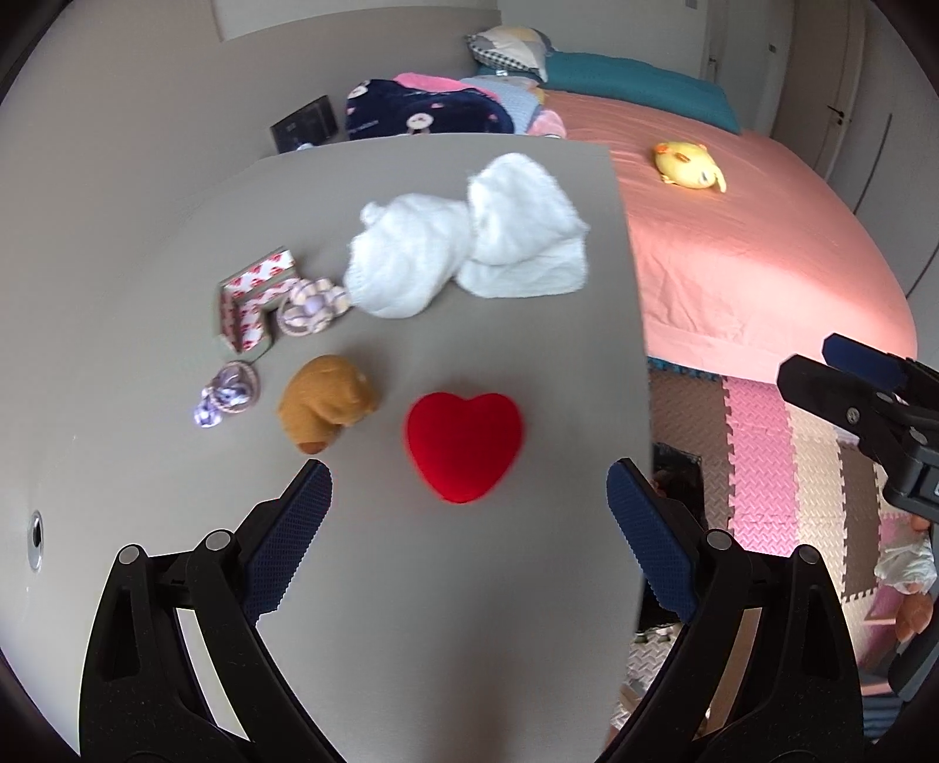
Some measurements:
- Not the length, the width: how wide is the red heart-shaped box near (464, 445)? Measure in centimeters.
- Roughly 4.7 cm.
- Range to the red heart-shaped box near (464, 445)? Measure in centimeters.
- Roughly 13.8 cm.
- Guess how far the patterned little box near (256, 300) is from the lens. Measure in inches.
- Roughly 8.0 in.
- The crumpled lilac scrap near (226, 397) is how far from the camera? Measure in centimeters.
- Roughly 16.2 cm.
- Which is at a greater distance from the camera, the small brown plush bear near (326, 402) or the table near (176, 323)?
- The table.
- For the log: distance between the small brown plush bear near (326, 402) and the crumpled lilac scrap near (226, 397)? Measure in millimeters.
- Roughly 73 mm.
